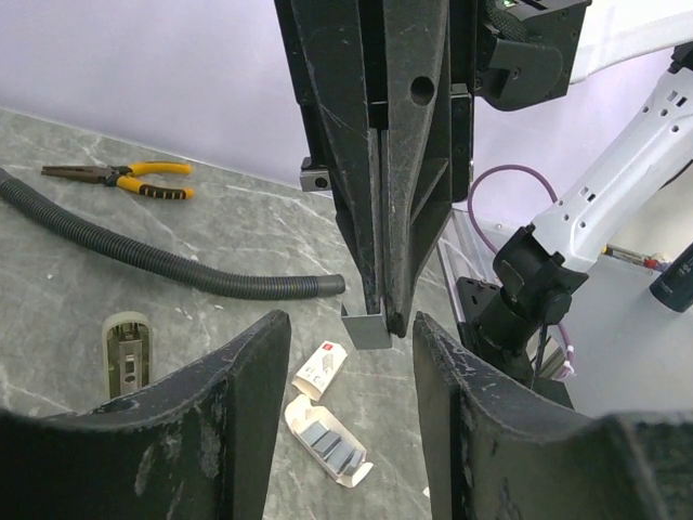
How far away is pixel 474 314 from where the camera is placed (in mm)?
586

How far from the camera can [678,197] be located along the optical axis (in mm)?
877

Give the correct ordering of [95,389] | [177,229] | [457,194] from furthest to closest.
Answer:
[177,229]
[95,389]
[457,194]

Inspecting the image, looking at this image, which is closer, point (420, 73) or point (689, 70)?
point (420, 73)

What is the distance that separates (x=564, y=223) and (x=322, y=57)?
37.5cm

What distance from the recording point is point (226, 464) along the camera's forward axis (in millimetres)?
99

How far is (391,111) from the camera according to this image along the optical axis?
15.4 cm

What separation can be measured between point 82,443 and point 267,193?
0.63m

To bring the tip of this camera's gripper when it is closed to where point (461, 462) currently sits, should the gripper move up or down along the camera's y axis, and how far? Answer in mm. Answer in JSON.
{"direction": "down", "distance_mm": 22}

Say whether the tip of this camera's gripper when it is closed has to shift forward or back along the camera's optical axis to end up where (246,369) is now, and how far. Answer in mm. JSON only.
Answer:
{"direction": "back", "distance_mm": 40}

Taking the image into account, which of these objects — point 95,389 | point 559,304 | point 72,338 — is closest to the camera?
point 95,389

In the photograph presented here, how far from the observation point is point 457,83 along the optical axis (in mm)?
185

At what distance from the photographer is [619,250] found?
2.944 feet

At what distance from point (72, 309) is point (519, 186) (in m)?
0.67

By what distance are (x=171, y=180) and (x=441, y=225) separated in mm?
500

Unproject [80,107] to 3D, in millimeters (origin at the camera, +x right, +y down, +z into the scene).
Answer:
(-374, -214, 673)

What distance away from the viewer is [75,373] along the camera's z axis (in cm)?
38.3

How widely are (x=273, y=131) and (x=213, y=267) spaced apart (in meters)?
0.27

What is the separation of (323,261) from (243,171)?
0.20 meters

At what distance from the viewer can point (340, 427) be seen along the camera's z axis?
1.335 ft

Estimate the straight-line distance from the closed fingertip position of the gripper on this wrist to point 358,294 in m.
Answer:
0.41

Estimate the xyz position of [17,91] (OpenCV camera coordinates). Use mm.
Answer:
(-450, -231, 658)

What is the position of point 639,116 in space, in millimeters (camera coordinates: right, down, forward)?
(272, -133, 418)

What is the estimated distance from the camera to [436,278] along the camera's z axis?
63.9cm

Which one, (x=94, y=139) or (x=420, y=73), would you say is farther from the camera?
(x=94, y=139)

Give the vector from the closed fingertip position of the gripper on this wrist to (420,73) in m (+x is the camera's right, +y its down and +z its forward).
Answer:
(0.023, -0.079, 0.002)

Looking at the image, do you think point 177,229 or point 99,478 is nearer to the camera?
point 99,478
